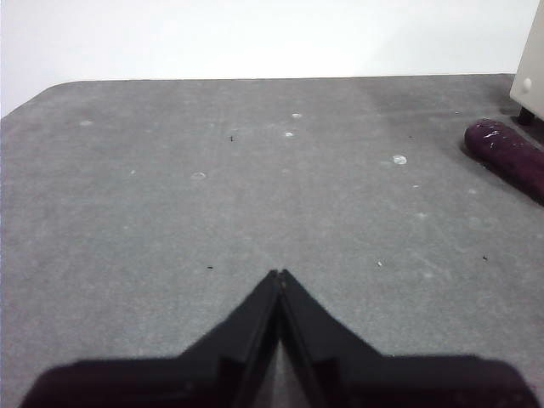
Please tell me the depth of point (155, 315) as seen from the camera. Reply in plain English.
26.7 cm, roughly.

In this image, is the table at (212, 187) over 66 cm away from the camera? Write 1 for yes and 0 for no.
0

Check: point (361, 80) nearer than 40 cm to camera? Write 1 for yes and 0 for no.
0

Give me the range from the camera to point (17, 133). Reply in plain English.
It's 52.2 cm away.

Estimate depth: point (410, 50). Reply in plain English.
Depth: 72.8 cm.

Is point (133, 120) at less than 99 cm from the camera? Write 1 for yes and 0 for no.
1

Please report the distance between the lens and point (518, 334). Reply in plain English.
It's 25.3 cm away.

Report the point-to-point distance between point (361, 80) and the table at (212, 187). Reply in plain English.
Around 44.0 cm.

